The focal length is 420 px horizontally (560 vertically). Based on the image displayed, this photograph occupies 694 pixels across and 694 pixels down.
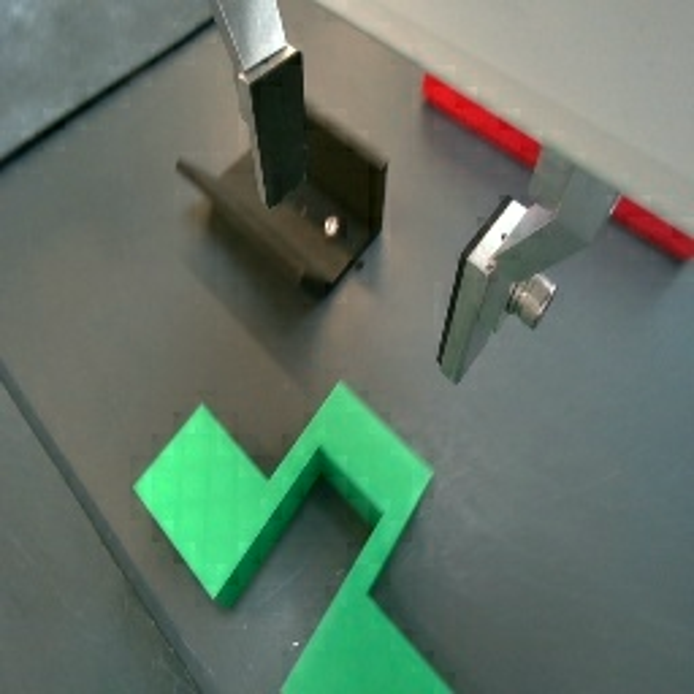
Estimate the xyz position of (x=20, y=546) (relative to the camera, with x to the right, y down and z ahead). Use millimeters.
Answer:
(-149, 70, 195)

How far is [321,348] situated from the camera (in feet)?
0.90

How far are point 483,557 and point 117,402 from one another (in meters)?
0.22

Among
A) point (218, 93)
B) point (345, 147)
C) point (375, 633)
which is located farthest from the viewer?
point (218, 93)

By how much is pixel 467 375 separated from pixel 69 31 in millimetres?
395

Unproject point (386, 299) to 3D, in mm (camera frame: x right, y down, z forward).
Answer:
(32, -24, 290)

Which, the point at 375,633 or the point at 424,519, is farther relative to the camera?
the point at 424,519

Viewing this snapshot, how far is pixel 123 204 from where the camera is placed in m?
0.33

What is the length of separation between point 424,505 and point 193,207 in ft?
0.77

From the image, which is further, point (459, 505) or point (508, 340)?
point (508, 340)

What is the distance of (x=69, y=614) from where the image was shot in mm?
185

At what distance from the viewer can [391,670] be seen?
17.5 centimetres

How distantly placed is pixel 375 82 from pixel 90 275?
273 millimetres

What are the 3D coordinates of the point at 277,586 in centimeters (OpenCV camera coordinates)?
(-3.2, 9.3, 21.6)

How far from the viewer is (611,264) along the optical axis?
302mm

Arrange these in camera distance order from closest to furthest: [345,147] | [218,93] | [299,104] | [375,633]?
[299,104], [375,633], [345,147], [218,93]

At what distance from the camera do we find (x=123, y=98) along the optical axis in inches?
15.04

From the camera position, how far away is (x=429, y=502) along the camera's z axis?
9.19 inches

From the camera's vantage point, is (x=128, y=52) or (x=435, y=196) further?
(x=128, y=52)

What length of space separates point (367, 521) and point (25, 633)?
0.16 m

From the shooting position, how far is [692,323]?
0.923 ft

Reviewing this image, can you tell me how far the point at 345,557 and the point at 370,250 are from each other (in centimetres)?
16.1

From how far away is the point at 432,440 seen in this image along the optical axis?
248mm
